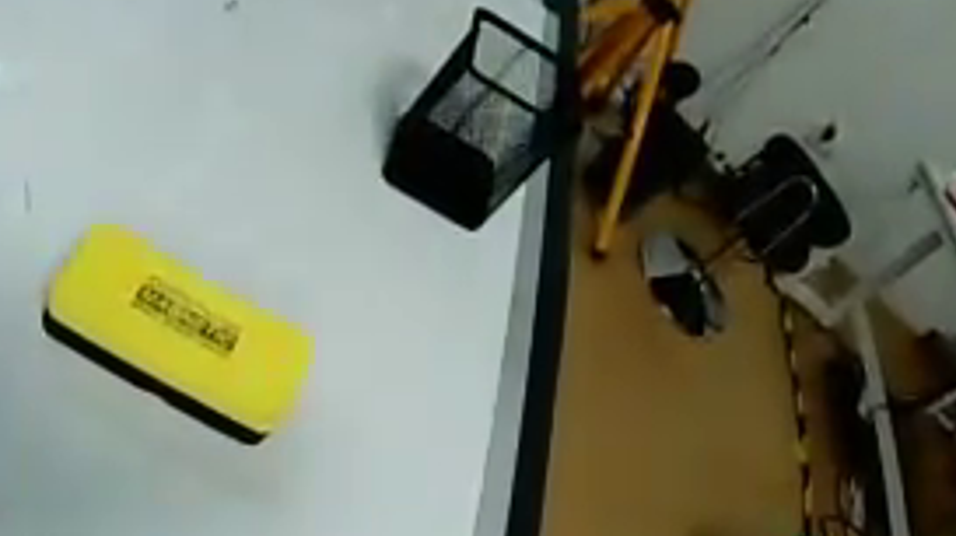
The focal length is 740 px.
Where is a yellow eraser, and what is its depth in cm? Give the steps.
Pixel: (180, 338)
Edges: (64, 269), (296, 400)
Size in pixels = sqrt((296 - 64)^2 + (400 - 269)^2) = 266 px
Physical size ≈ 11.1 cm
Distance = focal length * physical size / size in pixels = 740 * 11.1 / 266 = 30.9 cm
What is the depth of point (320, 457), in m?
0.316
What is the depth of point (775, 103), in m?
2.538
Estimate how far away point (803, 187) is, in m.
1.537
